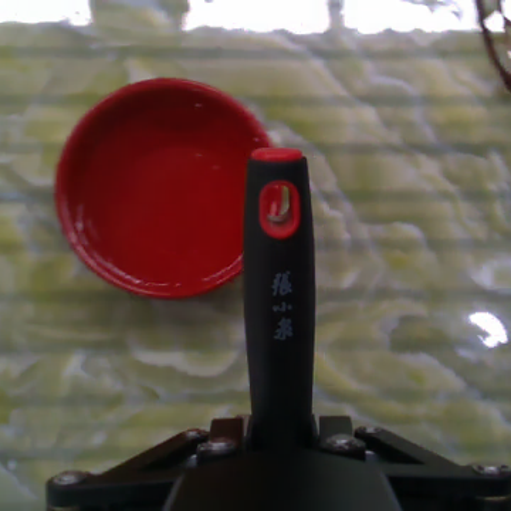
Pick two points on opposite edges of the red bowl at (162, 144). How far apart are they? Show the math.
Actual size ≈ 16.1 cm
Edge pixels: (132, 291), (182, 79)
Size in the image = √((182 - 132)² + (291 - 79)²) = 218 px
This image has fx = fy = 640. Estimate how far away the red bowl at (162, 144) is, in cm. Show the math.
Distance = focal length · actual size / size in the image = 640 · 16.1 / 218 = 47.3 cm
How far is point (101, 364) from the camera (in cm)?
50.8
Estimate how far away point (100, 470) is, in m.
0.497
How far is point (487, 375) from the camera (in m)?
0.497
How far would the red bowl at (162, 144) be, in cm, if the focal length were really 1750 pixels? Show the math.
Distance = focal length · actual size / size in the image = 1750 · 16.1 / 218 = 129.2 cm
